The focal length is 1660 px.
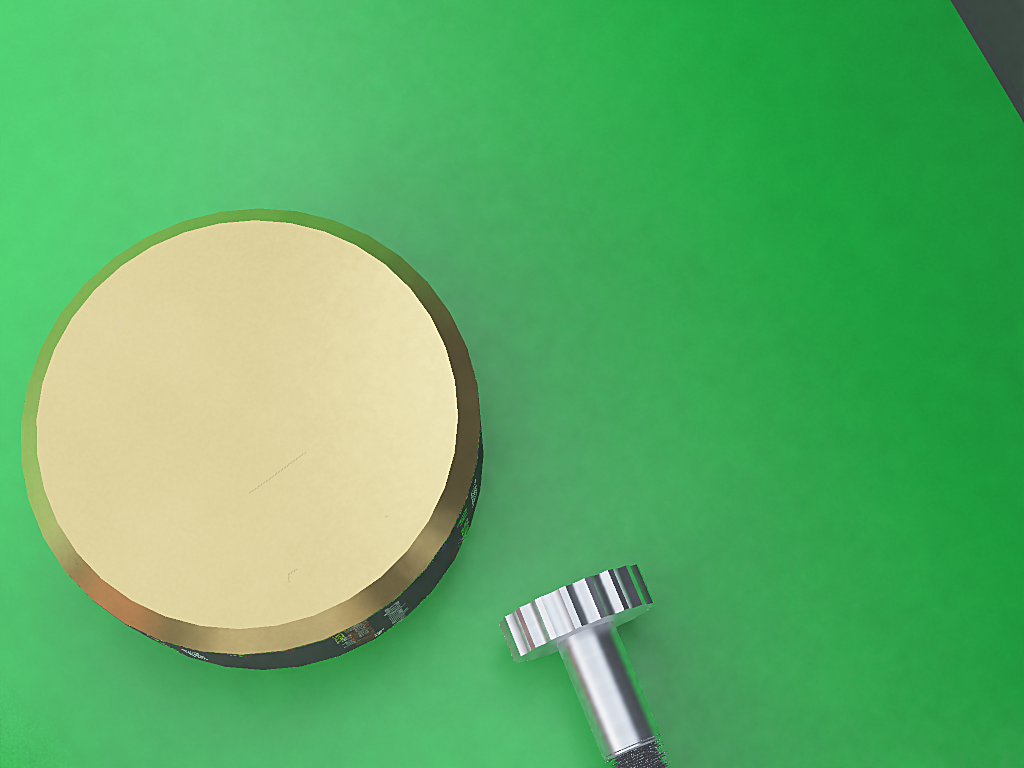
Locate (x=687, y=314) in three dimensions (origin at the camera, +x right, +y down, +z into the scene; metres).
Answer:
(0.036, -0.014, 0.345)

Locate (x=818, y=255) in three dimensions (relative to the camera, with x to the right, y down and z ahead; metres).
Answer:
(0.064, -0.027, 0.348)

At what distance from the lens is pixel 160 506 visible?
29.8cm

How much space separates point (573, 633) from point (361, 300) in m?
0.073

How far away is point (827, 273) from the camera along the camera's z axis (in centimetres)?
34.7

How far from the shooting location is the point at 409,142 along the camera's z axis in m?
0.355

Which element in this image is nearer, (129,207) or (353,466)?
(353,466)

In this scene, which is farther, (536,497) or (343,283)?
(536,497)

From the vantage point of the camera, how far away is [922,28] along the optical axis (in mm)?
362

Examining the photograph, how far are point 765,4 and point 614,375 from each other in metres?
0.091

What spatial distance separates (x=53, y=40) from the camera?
1.188 feet

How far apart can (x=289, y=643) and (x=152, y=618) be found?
0.081 ft

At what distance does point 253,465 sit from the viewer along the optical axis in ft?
0.986

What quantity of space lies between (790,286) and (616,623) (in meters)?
0.081

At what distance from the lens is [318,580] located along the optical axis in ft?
0.967

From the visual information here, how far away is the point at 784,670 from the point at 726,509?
0.034m

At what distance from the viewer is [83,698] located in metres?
0.324

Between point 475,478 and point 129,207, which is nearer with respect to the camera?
point 475,478

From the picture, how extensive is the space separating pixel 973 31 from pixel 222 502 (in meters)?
0.190

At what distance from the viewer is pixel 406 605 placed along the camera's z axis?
31.3cm

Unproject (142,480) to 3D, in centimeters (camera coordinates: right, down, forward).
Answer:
(-6.7, 1.7, 30.0)
